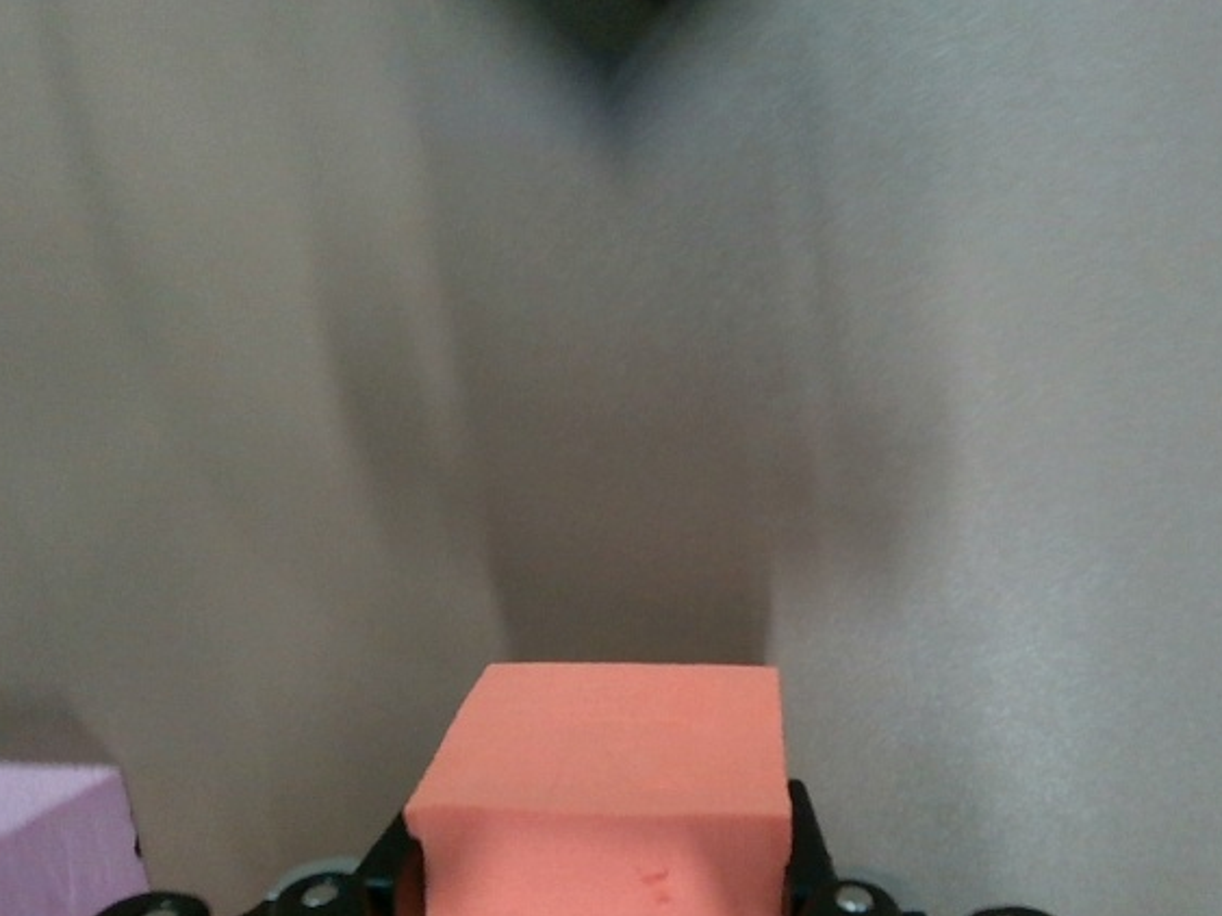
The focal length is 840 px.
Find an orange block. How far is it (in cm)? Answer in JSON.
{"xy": [600, 810], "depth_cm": 12.3}
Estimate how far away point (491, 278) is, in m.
0.201
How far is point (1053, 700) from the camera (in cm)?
19.3
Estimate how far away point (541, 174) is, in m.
0.193
